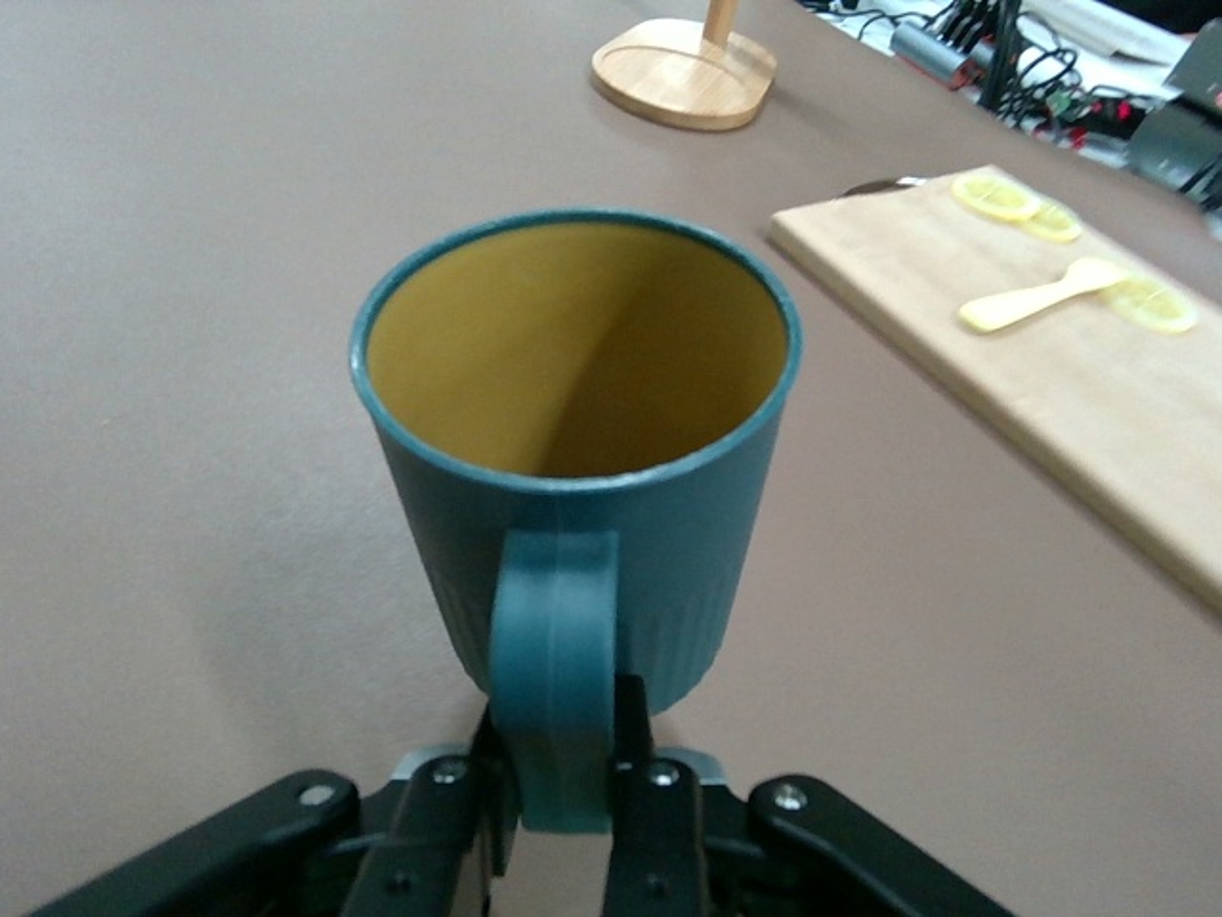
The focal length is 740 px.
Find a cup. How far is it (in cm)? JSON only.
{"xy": [575, 373], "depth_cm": 18.2}
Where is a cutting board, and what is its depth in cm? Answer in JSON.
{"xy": [1110, 400], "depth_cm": 38.7}
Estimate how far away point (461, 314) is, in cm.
15.6
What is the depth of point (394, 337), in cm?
13.9
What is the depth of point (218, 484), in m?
0.27
